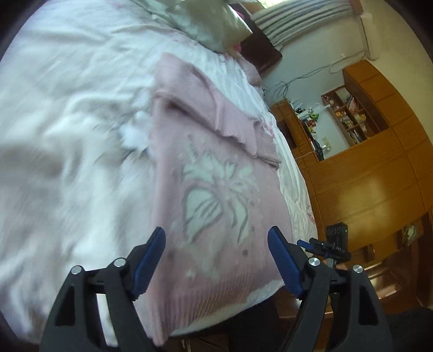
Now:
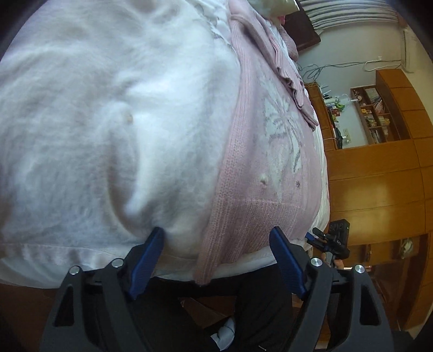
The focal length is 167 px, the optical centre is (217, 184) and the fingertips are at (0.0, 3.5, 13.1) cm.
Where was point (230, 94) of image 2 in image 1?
[141, 226]
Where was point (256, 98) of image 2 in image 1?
[172, 209]
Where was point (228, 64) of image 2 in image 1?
[134, 194]
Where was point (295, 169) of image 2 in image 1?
[239, 240]
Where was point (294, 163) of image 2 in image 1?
[238, 235]
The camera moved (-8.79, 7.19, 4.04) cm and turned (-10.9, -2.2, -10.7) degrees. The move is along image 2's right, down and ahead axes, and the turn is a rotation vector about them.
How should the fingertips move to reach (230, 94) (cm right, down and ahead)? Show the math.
Same point in image 1: (141, 226)
Lens distortion: too large to triangulate
Depth ≈ 12.5 cm
Right of the camera ≈ 1.1 cm
Down from the camera ≈ -7.5 cm
Offset = (right, down, depth) - fingertips = (1.1, -7.5, 12.5) - (0.0, 3.5, 13.1) = (1.1, -11.0, -0.6) cm
Between the fingers? no
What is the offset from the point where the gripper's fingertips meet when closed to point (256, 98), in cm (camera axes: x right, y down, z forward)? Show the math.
Same point in image 1: (172, 209)
Lens distortion: too large to triangulate
Depth ≈ 15.1 cm
Right of the camera ≈ 4.1 cm
Down from the camera ≈ -8.8 cm
Offset = (right, down, depth) - fingertips = (4.1, -8.8, 15.1) - (0.0, 3.5, 13.1) = (4.1, -12.3, 2.0) cm
Between the fingers? no
